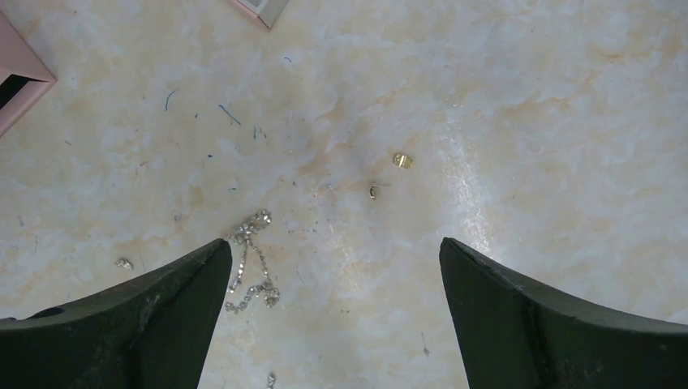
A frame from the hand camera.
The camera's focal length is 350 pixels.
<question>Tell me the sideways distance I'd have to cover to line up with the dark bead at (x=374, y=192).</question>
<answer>2.9cm to the right.</answer>
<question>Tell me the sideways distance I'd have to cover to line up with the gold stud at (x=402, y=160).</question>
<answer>5.1cm to the right.</answer>
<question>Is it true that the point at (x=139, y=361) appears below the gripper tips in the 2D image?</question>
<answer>Yes.</answer>
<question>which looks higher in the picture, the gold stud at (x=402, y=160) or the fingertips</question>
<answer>The gold stud at (x=402, y=160).</answer>
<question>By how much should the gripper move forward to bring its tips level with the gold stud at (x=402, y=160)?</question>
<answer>12.3cm.</answer>
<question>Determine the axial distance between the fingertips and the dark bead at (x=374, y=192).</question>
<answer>10.8cm.</answer>
